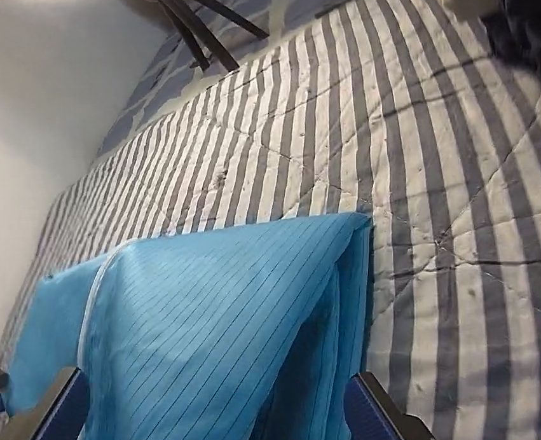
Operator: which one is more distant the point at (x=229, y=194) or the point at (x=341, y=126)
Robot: point at (x=229, y=194)
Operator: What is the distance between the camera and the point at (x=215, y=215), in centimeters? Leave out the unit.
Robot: 28.9
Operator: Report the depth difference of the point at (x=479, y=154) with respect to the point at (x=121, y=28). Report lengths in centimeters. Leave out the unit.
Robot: -63.9
